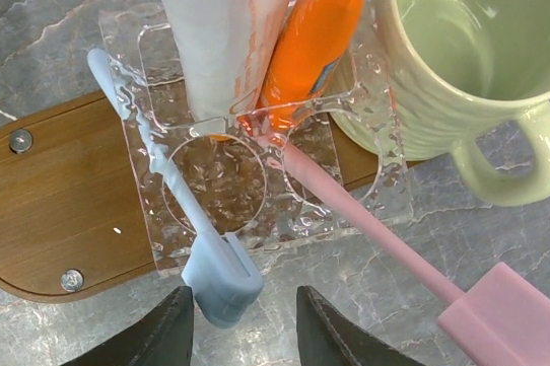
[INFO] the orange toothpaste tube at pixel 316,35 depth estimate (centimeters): 13.1
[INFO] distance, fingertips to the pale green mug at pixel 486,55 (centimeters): 19.7
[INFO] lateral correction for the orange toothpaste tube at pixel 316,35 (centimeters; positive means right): +2.1
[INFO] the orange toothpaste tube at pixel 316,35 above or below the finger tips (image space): above
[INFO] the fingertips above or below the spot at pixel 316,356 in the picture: above
